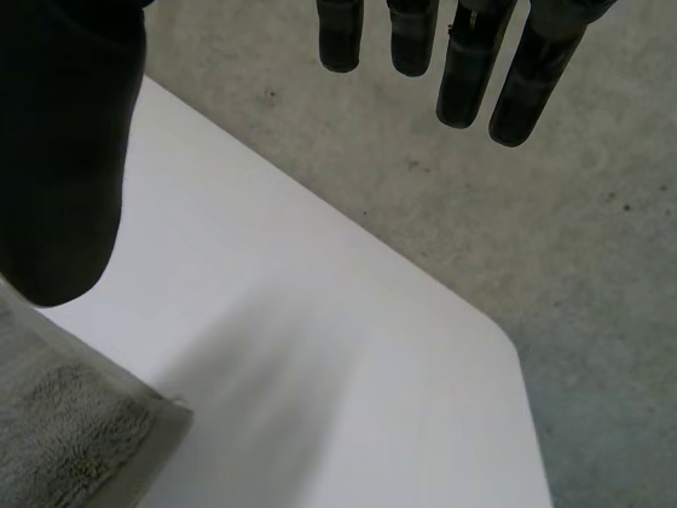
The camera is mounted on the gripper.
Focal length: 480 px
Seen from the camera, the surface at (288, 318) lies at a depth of 14.7 in.
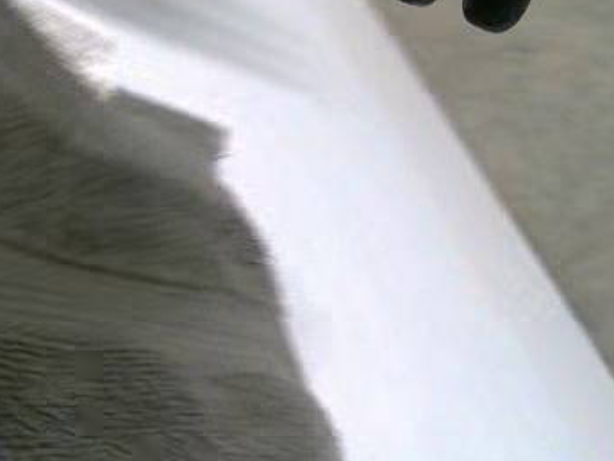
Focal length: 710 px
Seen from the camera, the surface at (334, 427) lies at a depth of 12.0 in.
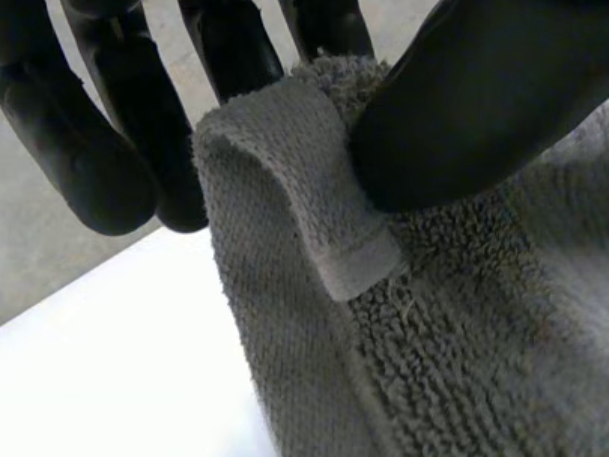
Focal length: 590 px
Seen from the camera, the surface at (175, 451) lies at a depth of 10.7 in.
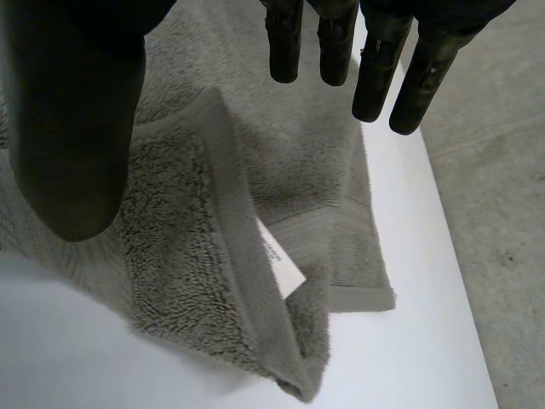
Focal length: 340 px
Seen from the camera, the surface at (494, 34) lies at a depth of 23.2 in.
